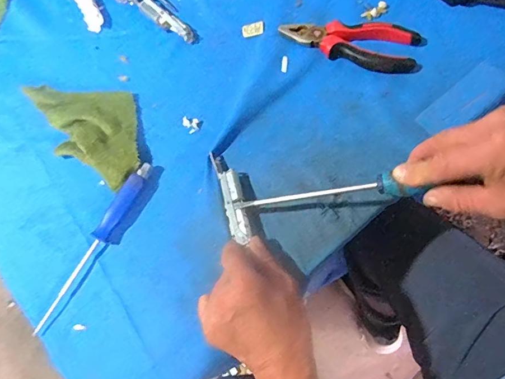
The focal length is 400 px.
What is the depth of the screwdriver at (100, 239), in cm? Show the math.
Edges: (151, 165), (32, 332)
True span parallel to the image plane ≈ 20.5 cm
Span in pixels = √((151 − 32)² + (332 − 165)²) = 205 px
Distance = focal length × true span ÷ span in pixels = 400 × 20.5 ÷ 205 = 40.0 cm
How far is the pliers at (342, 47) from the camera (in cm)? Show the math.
Edges: (277, 30), (417, 63)
True span parallel to the image plane ≈ 16.1 cm
Span in pixels = √((417 − 277)² + (63 − 30)²) = 144 px
Distance = focal length × true span ÷ span in pixels = 400 × 16.1 ÷ 144 = 44.7 cm
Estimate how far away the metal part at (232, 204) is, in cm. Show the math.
Edges: (220, 156), (243, 244)
True span parallel to the image plane ≈ 9.2 cm
Span in pixels = √((243 − 220)² + (244 − 156)²) = 91 px
Distance = focal length × true span ÷ span in pixels = 400 × 9.2 ÷ 91 = 40.4 cm
